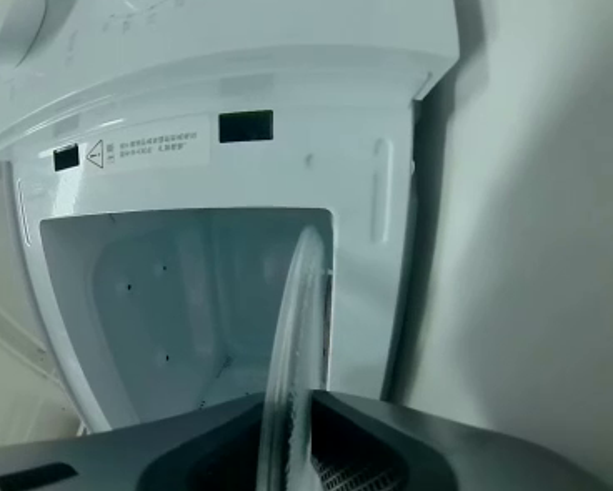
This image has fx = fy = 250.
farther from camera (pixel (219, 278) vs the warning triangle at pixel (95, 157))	pixel (219, 278)
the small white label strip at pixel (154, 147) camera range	4 inches
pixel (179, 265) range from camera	12 inches
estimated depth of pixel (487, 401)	2 inches
